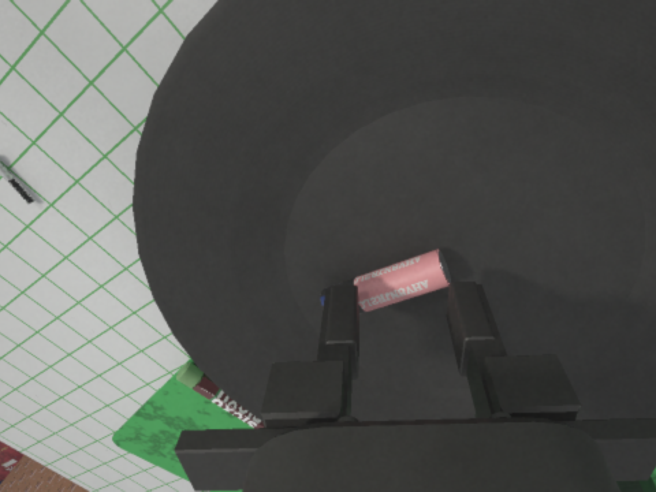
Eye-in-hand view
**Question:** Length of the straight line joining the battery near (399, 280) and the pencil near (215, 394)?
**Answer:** around 12.5 cm

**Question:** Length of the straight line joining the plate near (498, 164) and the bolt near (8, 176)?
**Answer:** around 18.4 cm

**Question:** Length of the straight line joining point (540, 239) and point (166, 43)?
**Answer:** around 14.4 cm

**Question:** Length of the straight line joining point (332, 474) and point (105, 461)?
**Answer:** around 28.0 cm

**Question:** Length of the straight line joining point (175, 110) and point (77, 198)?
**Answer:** around 7.6 cm

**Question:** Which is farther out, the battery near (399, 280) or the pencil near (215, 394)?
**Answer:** the pencil

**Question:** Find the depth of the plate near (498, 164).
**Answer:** around 13.7 cm

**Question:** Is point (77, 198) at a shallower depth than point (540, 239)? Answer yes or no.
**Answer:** no

